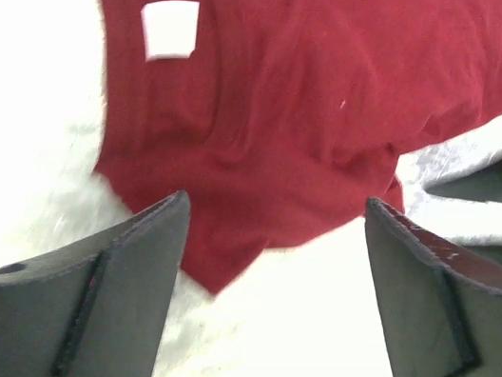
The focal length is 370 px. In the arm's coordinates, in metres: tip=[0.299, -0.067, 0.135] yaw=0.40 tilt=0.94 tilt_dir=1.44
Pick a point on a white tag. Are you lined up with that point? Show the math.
White tag: pixel (170, 21)
Going straight down, the gripper lands at: (180, 169)
Offset right in the picture ≈ -0.005 m
Offset up in the picture ≈ 0.094 m
Picture right, in the arm's axes = (cos(yaw), sin(yaw)) = (cos(0.40), sin(0.40)) = (0.921, 0.389)
Picture up, in the arm's axes = (-sin(yaw), cos(yaw)) = (-0.389, 0.921)
Move = offset right × picture right + offset up × picture up = -0.005 × (0.921, 0.389) + 0.094 × (-0.389, 0.921) = (-0.041, 0.085) m
Goal = tip + move = (0.299, -0.067) + (-0.041, 0.085) = (0.258, 0.018) m
Length of the move = √((-0.041)² + 0.085²) = 0.094 m
Lined up (within 0.02 m)? 0.094 ≥ 0.02, so no
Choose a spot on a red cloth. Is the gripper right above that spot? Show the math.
Red cloth: pixel (356, 48)
Going straight down, the gripper lands at: (180, 169)
Offset right in the picture ≈ 0.152 m
Offset up in the picture ≈ 0.095 m
Picture right, in the arm's axes = (cos(yaw), sin(yaw)) = (cos(0.40), sin(0.40)) = (0.921, 0.389)
Picture up, in the arm's axes = (-sin(yaw), cos(yaw)) = (-0.389, 0.921)
Move = offset right × picture right + offset up × picture up = 0.152 × (0.921, 0.389) + 0.095 × (-0.389, 0.921) = (0.103, 0.147) m
Goal = tip + move = (0.299, -0.067) + (0.103, 0.147) = (0.402, 0.080) m
Length of the move = √(0.103² + 0.147²) = 0.179 m
Lined up (within 0.02 m)? 0.179 ≥ 0.02, so no
